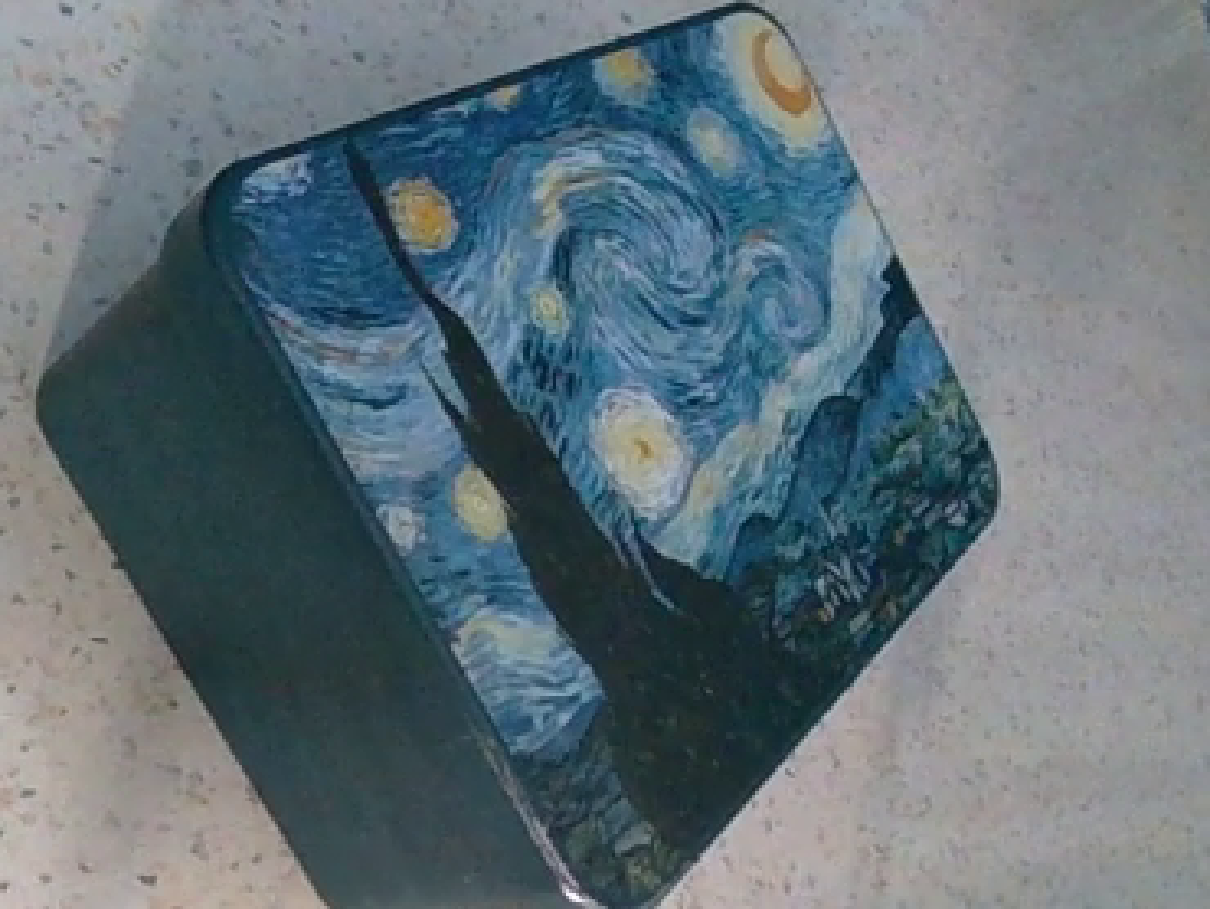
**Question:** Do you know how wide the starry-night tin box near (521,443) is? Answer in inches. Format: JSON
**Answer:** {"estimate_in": 5.0}

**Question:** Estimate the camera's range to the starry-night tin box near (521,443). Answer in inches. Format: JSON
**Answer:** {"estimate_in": 8.0}

